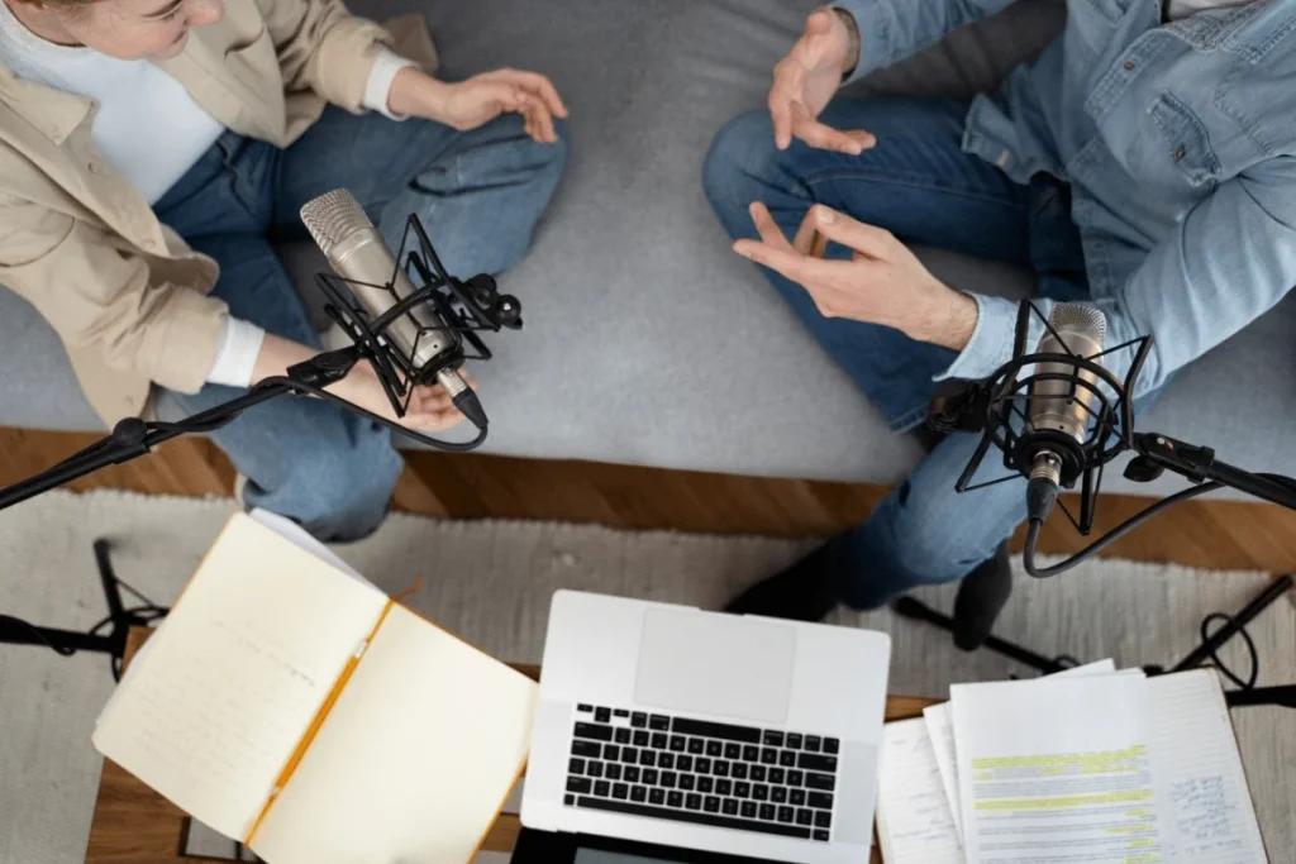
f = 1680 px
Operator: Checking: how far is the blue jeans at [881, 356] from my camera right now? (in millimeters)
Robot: It's 1884 millimeters away.
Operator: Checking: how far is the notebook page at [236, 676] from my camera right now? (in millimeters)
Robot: It's 1655 millimeters away.
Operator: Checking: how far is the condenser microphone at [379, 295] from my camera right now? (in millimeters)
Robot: It's 1441 millimeters away.
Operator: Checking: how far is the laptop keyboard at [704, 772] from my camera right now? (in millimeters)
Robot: It's 1645 millimeters away.
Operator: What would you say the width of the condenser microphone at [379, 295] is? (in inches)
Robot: My estimate is 1.8 inches.
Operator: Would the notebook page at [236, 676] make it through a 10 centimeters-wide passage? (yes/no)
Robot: No
